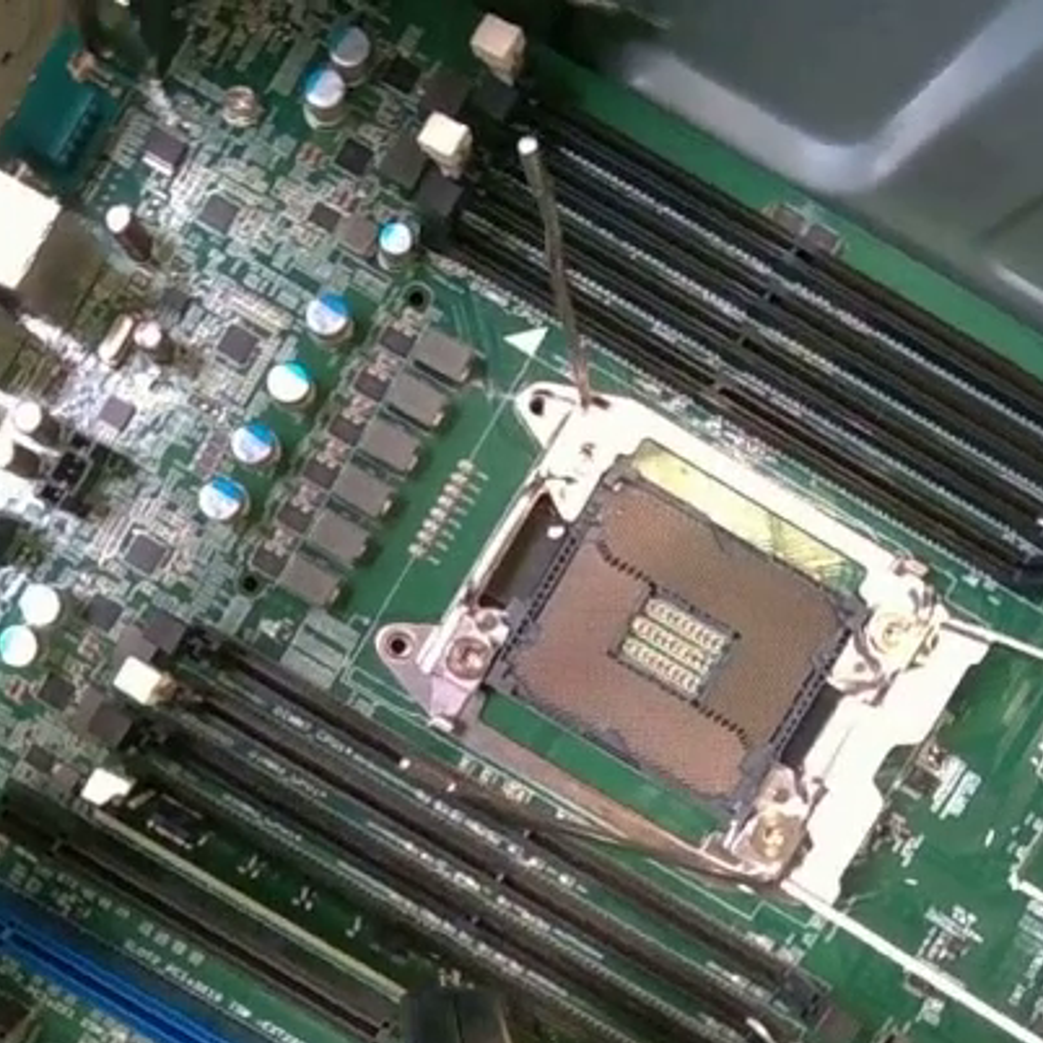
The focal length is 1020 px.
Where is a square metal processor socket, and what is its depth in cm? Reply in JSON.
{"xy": [670, 642], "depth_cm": 20.7}
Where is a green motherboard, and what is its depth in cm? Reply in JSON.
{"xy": [1039, 828], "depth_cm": 20.7}
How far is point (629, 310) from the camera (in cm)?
20.5
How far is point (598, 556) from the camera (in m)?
0.205
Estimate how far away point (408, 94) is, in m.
0.206
